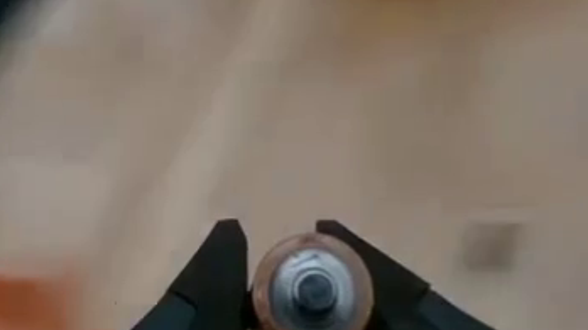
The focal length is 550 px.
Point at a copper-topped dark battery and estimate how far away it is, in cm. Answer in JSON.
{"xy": [313, 300], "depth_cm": 6.9}
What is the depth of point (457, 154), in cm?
29.1
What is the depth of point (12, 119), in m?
0.391
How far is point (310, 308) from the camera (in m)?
0.068
